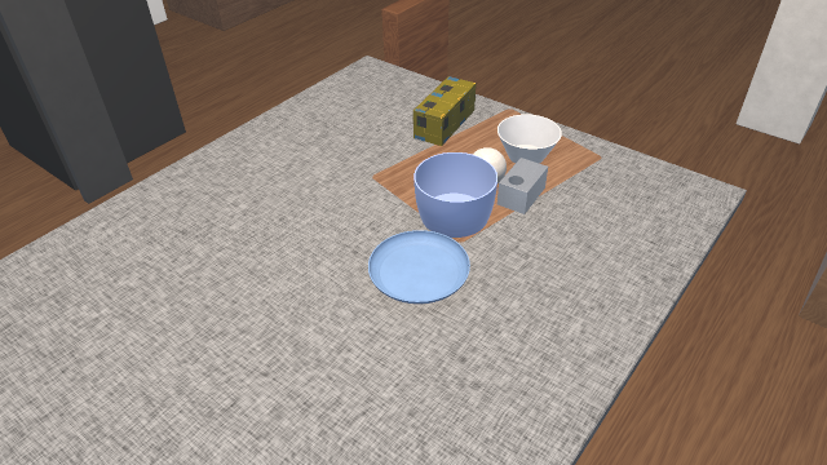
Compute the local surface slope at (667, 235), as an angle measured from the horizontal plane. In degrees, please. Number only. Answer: 0
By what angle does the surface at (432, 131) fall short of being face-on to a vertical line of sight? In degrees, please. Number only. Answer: 90
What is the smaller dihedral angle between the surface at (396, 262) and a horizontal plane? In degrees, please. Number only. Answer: 0
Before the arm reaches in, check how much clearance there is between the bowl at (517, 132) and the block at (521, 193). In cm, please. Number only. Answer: 2.0
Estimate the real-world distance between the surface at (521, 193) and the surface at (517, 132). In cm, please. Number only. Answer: 22.0
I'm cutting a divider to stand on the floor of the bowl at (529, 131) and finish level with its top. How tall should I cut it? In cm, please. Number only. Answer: 5.4
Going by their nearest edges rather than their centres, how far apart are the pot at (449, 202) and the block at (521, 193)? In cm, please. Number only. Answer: 1.4
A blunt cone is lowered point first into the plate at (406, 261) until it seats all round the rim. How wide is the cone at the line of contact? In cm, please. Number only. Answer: 15.9
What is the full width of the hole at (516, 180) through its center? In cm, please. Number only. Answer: 2.8
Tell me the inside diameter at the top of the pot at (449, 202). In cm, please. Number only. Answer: 13.8
